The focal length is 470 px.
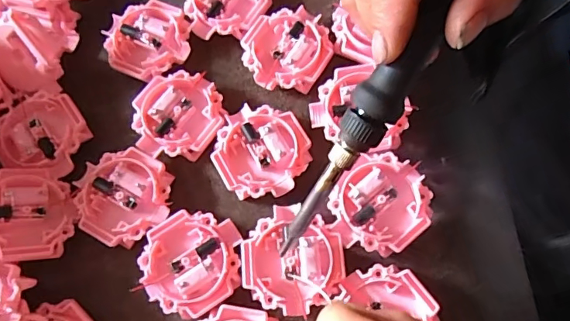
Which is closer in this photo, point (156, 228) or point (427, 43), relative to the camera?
point (427, 43)

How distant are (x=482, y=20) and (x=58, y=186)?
0.231 meters

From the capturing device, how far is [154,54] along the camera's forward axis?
0.964 ft

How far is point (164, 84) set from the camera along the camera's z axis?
27.8 centimetres

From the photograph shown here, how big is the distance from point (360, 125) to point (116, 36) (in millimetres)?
179

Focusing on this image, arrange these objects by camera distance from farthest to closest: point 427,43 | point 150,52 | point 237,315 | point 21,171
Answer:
point 150,52 > point 21,171 > point 237,315 > point 427,43

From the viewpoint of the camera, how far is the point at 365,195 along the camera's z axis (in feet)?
0.809

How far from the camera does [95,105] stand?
295mm

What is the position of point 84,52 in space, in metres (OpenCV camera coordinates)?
(-0.131, -0.071, 0.306)

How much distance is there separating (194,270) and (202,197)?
4.5cm

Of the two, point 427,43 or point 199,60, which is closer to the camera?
point 427,43

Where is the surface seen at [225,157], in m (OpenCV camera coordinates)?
(-0.034, -0.002, 0.268)

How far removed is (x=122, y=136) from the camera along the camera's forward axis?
28.8 centimetres

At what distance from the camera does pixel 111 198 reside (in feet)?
0.855

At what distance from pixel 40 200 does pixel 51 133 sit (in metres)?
0.043

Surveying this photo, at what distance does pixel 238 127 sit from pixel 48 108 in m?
0.117

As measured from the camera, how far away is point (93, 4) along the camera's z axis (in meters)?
0.317

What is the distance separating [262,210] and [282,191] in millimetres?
16

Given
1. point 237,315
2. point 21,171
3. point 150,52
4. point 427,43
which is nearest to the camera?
point 427,43

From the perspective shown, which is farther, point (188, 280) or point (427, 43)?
point (188, 280)

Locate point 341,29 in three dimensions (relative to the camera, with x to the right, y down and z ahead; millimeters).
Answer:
(34, -79, 282)

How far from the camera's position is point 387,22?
0.176 meters

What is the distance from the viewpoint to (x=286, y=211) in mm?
255
